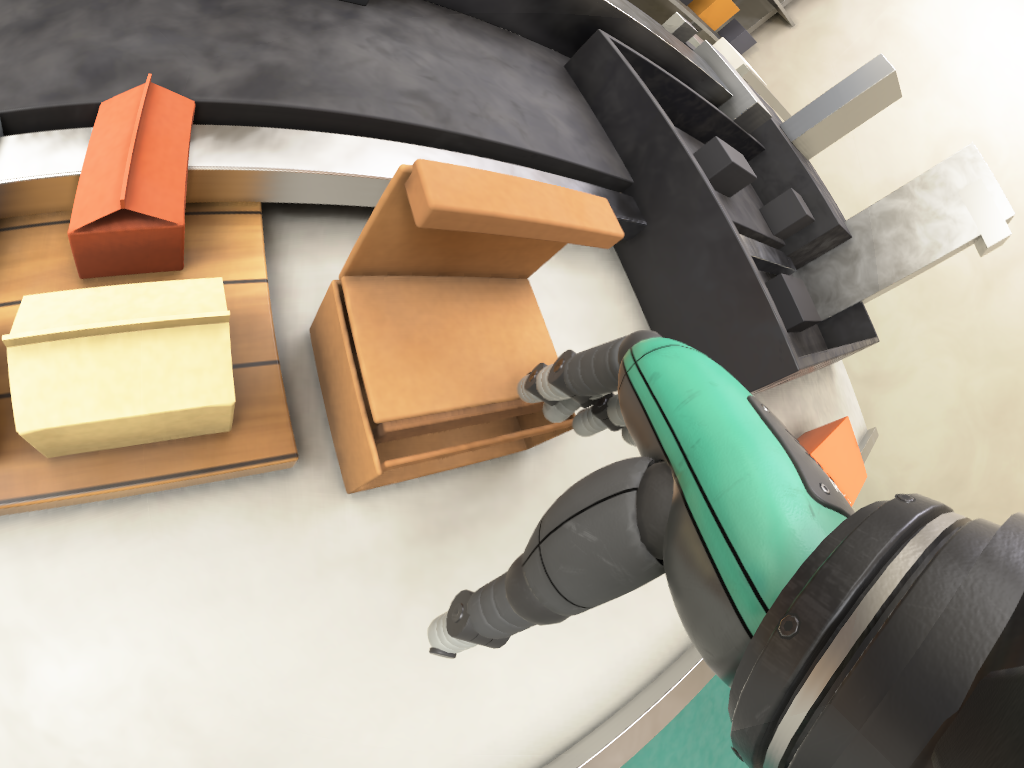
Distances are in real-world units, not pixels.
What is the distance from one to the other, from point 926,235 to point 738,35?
2.389 m

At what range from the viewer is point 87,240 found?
149mm

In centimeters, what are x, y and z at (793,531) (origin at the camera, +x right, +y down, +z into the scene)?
(4.8, 2.5, 6.8)

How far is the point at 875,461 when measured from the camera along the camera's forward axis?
211.2 cm

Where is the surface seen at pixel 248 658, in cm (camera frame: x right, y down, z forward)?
(-12.7, 13.2, 17.6)

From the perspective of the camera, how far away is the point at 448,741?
0.211 m

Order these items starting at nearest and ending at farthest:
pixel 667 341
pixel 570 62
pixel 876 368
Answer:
1. pixel 667 341
2. pixel 570 62
3. pixel 876 368

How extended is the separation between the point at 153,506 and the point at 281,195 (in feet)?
0.628

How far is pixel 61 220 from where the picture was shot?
166mm

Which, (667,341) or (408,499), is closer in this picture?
(667,341)

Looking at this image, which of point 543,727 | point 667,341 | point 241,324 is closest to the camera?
point 667,341

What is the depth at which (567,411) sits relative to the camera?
223 millimetres

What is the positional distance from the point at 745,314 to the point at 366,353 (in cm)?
33.1

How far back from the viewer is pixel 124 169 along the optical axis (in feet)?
0.497

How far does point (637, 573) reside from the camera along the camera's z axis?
0.095 m

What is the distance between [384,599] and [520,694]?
0.350 feet

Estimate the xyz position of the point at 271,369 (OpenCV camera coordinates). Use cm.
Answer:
(-12.3, -0.7, 22.1)

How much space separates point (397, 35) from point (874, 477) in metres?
2.942

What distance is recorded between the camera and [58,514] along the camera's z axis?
14.4 centimetres

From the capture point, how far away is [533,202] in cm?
19.3

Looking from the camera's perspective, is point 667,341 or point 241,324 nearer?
point 667,341

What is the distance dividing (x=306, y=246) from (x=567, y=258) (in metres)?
0.244
